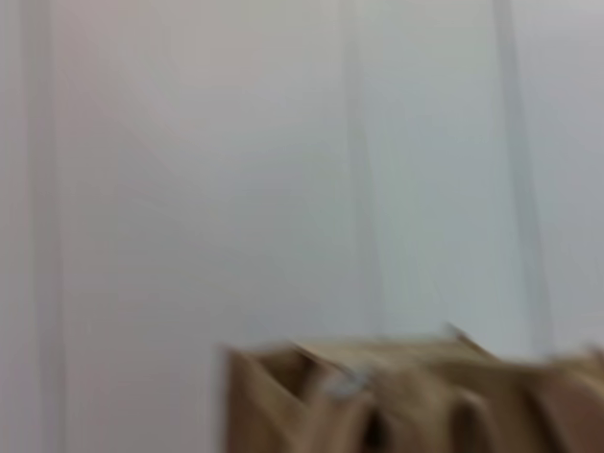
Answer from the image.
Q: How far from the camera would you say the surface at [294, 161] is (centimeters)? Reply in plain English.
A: Depth: 61 centimetres.
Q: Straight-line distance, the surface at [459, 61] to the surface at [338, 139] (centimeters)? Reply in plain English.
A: Close to 18 centimetres.
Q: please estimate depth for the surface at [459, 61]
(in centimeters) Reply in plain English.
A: Its depth is about 68 centimetres.
